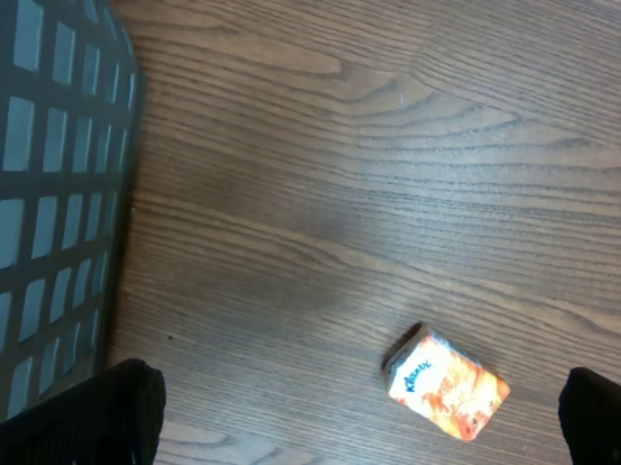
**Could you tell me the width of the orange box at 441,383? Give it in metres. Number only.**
0.052

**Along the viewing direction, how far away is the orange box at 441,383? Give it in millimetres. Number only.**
294

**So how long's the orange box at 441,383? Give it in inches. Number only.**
3.2

